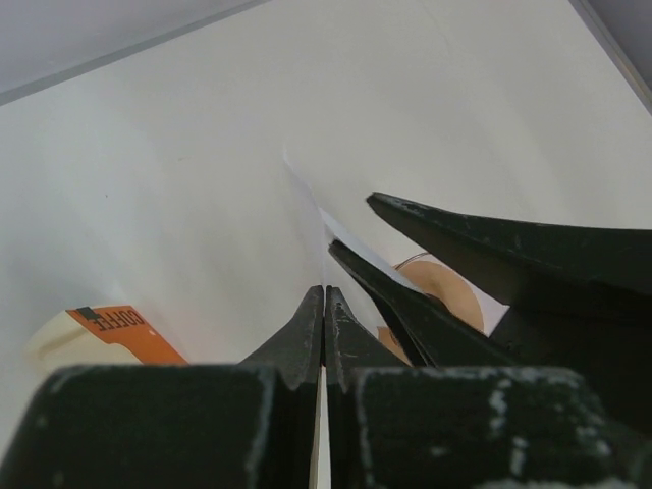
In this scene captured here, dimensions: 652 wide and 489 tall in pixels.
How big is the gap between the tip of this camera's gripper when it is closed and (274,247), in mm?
374

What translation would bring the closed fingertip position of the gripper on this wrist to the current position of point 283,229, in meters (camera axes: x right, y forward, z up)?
(-0.058, 0.373, 0.041)

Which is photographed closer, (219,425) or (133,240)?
(219,425)

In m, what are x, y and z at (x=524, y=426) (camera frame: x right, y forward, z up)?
(0.016, 0.031, -0.014)

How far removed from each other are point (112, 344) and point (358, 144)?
1.265 feet

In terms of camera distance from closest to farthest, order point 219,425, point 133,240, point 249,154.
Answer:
point 219,425
point 133,240
point 249,154

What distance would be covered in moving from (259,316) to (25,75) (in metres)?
0.46

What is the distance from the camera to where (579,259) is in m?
0.11

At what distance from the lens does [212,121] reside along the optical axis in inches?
21.51

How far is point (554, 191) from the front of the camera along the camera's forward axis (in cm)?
55.9

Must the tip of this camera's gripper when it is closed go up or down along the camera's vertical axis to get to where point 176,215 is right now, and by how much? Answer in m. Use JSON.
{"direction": "up", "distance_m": 0.059}

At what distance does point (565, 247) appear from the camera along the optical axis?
0.12m

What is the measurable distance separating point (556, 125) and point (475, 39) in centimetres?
18.0

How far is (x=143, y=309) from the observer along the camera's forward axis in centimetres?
49.0

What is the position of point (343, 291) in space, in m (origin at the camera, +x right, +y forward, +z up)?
(0.018, 0.509, -0.056)

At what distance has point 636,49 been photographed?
25.36 inches

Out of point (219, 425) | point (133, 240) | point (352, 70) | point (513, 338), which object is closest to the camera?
point (219, 425)

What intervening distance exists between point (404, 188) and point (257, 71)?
26.9 centimetres

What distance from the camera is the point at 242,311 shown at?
0.50 metres

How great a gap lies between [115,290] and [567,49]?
74.0cm

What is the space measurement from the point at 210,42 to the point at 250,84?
0.292 ft

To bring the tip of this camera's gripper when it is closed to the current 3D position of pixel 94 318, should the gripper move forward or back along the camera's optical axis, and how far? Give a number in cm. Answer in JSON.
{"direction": "forward", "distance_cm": 24.5}

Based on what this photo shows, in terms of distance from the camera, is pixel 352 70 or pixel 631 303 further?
pixel 352 70

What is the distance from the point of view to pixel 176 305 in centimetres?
49.4

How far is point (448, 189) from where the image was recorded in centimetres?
54.8

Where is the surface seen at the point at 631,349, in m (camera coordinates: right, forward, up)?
(0.082, 0.107, -0.028)

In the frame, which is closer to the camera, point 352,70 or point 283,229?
point 283,229
